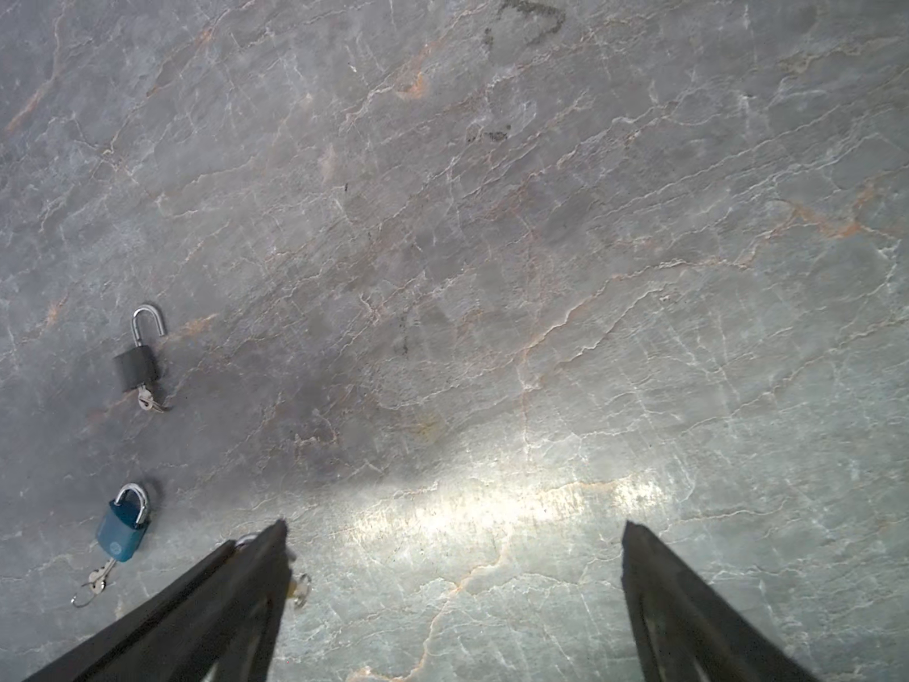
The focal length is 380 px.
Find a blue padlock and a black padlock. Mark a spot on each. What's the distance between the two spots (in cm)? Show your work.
Blue padlock: at (124, 524), depth: about 31.8 cm
Black padlock: at (136, 365), depth: about 31.3 cm
Offset across the image: about 12.5 cm
Depth offset = 31.8 - 31.3 = 0.5 cm
Distance = sqrt(offset across the image^2 + depth offset^2) = sqrt(12.5^2 + 0.5^2) = 12.5 cm
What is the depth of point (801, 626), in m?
0.211
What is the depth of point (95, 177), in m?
0.331
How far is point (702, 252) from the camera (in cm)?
21.6
